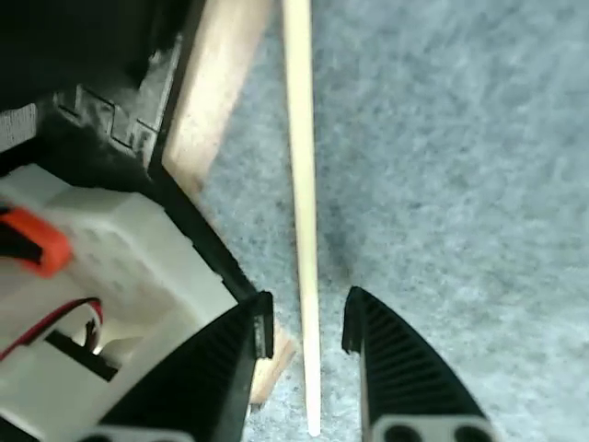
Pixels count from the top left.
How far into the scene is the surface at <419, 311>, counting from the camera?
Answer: The depth of the surface at <419, 311> is 14 centimeters.
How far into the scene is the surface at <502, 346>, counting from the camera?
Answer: The depth of the surface at <502, 346> is 13 centimeters.
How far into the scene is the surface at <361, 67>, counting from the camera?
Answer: The depth of the surface at <361, 67> is 10 centimeters.
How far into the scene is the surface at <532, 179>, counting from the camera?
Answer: The depth of the surface at <532, 179> is 10 centimeters.
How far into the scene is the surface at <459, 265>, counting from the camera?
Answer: The depth of the surface at <459, 265> is 12 centimeters.
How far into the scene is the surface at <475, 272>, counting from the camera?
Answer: The depth of the surface at <475, 272> is 12 centimeters.
